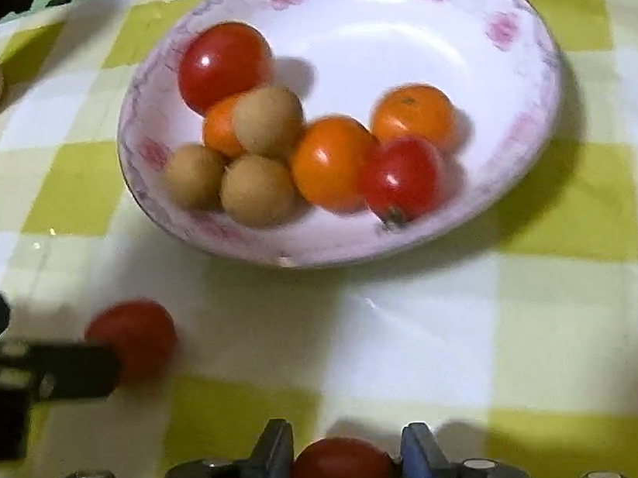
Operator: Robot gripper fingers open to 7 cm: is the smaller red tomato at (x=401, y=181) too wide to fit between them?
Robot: No.
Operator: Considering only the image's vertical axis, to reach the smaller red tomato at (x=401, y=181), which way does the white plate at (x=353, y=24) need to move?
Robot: Down.
